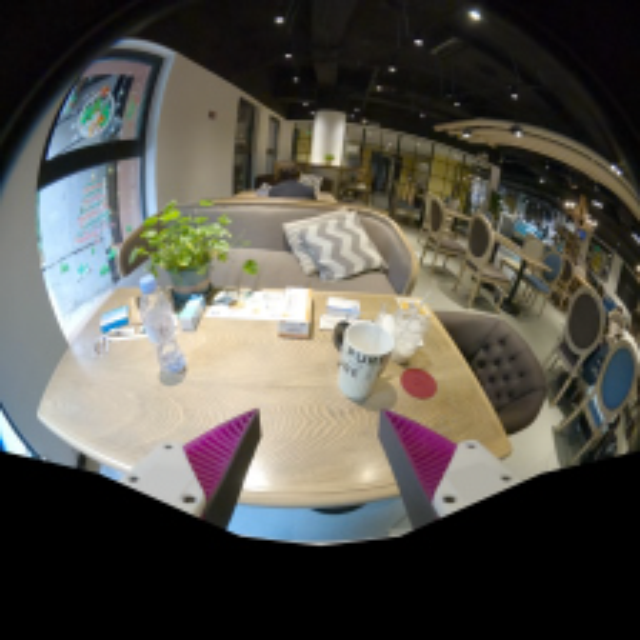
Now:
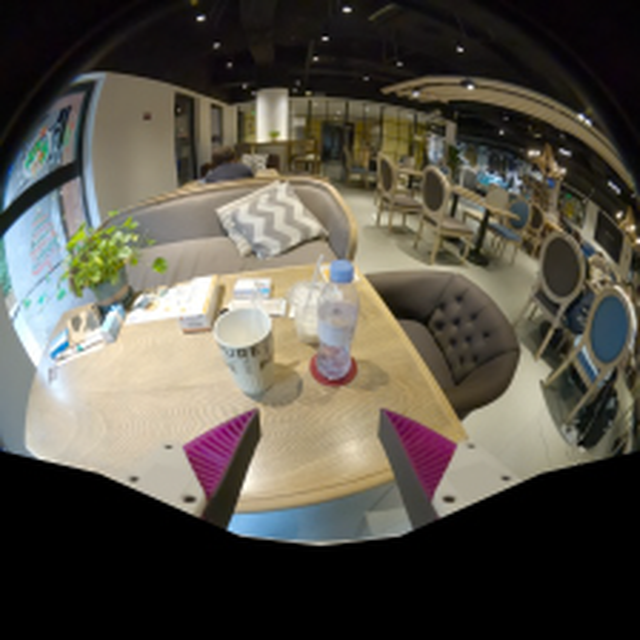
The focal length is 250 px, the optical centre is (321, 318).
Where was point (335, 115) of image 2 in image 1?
[387, 147]
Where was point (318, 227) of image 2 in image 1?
[379, 259]
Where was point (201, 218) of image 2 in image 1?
[267, 229]
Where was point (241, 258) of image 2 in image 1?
[305, 276]
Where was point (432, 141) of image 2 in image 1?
[476, 184]
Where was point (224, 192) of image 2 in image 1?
[291, 209]
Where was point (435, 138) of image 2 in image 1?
[479, 181]
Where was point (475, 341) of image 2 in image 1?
[511, 380]
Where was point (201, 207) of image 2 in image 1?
[268, 218]
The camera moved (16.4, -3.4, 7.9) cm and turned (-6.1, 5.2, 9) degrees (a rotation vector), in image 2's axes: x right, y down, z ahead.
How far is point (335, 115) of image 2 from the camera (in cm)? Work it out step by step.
Same point in image 1: (387, 147)
Lens distortion: too large to triangulate
Depth ~ 452.0 cm
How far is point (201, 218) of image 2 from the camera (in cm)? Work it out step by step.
Same point in image 1: (267, 229)
Lens distortion: too large to triangulate
Depth ~ 135.1 cm
